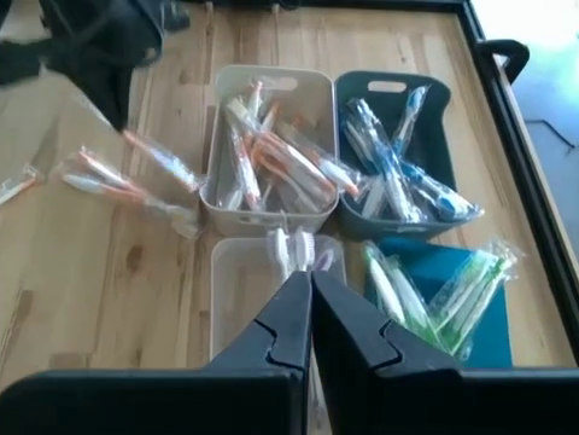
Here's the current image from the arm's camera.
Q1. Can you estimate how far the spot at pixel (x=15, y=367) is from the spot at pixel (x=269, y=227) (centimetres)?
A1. 27.7 cm

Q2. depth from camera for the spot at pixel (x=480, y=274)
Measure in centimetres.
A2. 36.1 cm

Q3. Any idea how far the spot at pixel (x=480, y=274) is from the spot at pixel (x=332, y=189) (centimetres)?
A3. 15.7 cm

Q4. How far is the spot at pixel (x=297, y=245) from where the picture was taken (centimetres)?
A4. 35.9 cm

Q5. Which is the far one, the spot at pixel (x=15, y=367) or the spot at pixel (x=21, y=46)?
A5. the spot at pixel (x=15, y=367)

